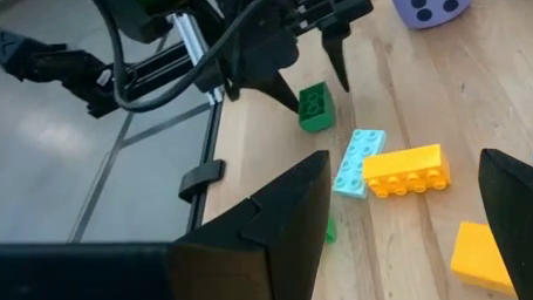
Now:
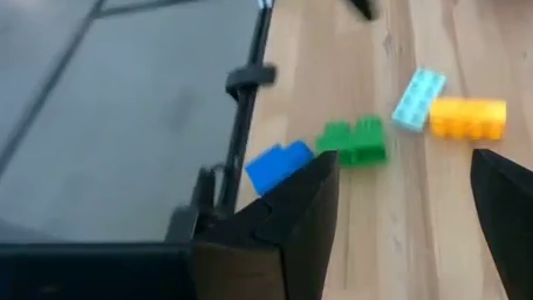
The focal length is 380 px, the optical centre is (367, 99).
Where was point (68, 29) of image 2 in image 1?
[96, 165]
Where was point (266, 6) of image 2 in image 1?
[216, 101]
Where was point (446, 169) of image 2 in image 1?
[396, 235]
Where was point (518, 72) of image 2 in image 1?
[459, 106]
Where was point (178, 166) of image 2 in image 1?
hidden
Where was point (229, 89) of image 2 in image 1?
[183, 194]
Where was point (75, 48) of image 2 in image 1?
[103, 181]
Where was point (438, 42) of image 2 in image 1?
[376, 96]
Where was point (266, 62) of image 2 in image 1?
[216, 160]
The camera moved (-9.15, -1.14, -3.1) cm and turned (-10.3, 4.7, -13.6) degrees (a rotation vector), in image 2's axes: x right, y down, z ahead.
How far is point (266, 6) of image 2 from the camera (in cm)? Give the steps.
In image 1: (216, 101)
Lens distortion: small
With the camera's turn undone = (216, 101) rotated by (10.3, -4.7, 13.6) degrees = (187, -11)
Disparity in x = 187 - 266 = -79 px
Pixels from centre = 187 - 367 = -180 px
Depth = (focal length * move right - pixels from centre * move ahead) / disparity = (380 * (-9.15) - (-180) * (-3.1)) / (-79) = (-3477 - 558) / (-79) = -4035 / (-79) = 51.1 cm
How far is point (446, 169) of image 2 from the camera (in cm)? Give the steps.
In image 1: (396, 235)
Lens distortion: small
With the camera's turn undone = (396, 235) rotated by (10.3, -4.7, 13.6) degrees = (341, 162)
Disparity in x = 341 - 446 = -105 px
Pixels from centre = 341 - 367 = -26 px
Depth = (focal length * move right - pixels from centre * move ahead) / disparity = (380 * (-9.15) - (-26) * (-3.1)) / (-105) = (-3477 - 80.6) / (-105) = -3557.6 / (-105) = 33.9 cm
